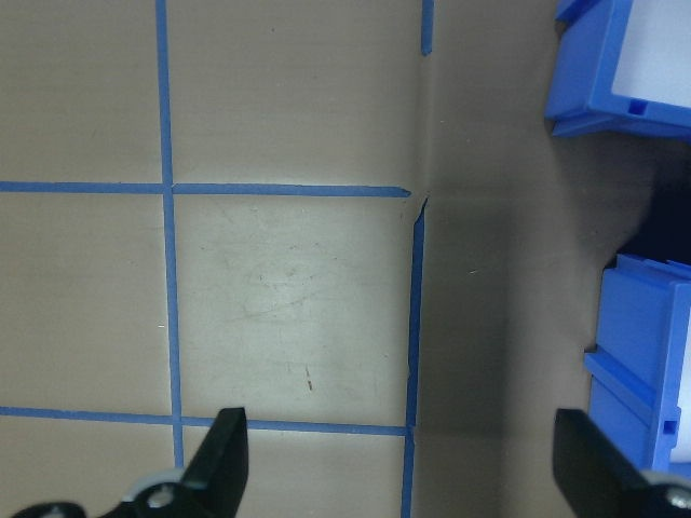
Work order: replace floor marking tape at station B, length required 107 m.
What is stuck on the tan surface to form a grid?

Strips of blue tape

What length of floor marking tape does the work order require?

The work order requires 107 m of floor marking tape.

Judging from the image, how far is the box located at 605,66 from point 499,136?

The distance is about 0.132 meters.

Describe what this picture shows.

A gripper's black fingers are over a tan surface marked into squares with blue tape, with two blue plastic bins on the right side.

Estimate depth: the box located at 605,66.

Roughly 0.319 meters.

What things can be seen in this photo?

There are two blue plastic bins, a surface marked with blue tape, and two black gripper fingers.

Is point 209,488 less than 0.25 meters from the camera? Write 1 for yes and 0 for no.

1

